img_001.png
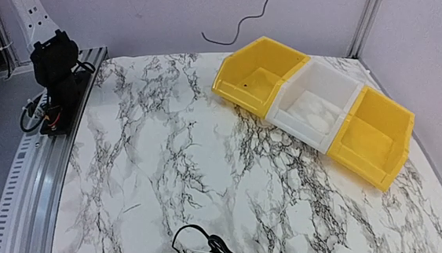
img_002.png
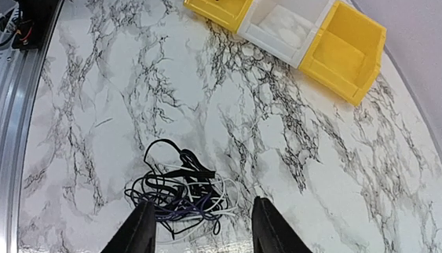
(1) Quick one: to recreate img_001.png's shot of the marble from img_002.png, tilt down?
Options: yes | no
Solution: no
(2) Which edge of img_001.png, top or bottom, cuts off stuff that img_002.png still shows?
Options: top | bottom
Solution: bottom
